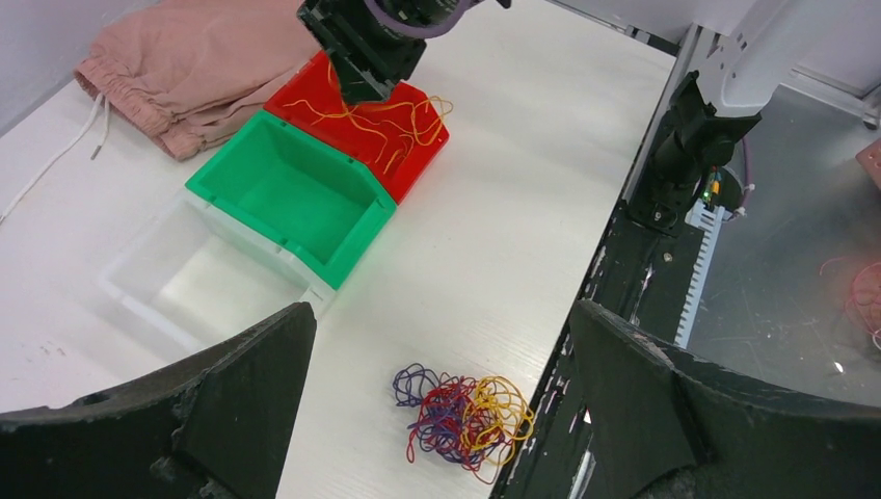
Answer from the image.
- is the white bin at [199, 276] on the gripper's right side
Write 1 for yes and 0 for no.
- 0
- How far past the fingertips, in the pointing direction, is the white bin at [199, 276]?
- 8.4 inches ahead.
